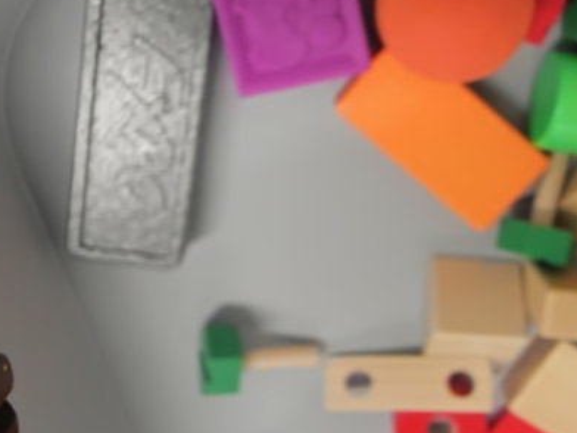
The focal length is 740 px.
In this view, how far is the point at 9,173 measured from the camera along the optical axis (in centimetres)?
33.4

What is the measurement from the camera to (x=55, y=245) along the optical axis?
1.153 ft

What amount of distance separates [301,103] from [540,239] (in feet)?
0.412

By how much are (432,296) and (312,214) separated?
0.071 metres

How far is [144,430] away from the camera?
39.2 centimetres

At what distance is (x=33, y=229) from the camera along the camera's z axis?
341 mm

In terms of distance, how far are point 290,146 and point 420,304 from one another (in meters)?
0.103

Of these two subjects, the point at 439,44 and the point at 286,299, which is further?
the point at 286,299

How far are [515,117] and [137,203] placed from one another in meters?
0.177

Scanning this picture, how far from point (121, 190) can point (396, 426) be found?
0.180 m

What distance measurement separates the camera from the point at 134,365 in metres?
0.382

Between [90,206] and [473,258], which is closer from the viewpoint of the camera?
[90,206]

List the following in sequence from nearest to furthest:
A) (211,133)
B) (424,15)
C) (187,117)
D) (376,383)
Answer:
1. (424,15)
2. (187,117)
3. (211,133)
4. (376,383)

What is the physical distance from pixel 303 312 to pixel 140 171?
109mm

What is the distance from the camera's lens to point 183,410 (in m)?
0.394

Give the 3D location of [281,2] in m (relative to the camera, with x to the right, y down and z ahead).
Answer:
(-0.003, -0.082, 0.281)

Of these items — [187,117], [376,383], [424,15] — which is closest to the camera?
[424,15]

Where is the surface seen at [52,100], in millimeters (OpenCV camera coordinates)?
(-103, -51, 335)

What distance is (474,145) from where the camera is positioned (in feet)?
1.067

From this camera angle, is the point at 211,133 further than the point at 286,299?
No

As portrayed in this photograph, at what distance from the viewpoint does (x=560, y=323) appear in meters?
0.326

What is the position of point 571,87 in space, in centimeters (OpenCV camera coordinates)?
(11.7, -5.3, 29.8)

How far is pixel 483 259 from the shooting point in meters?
0.362
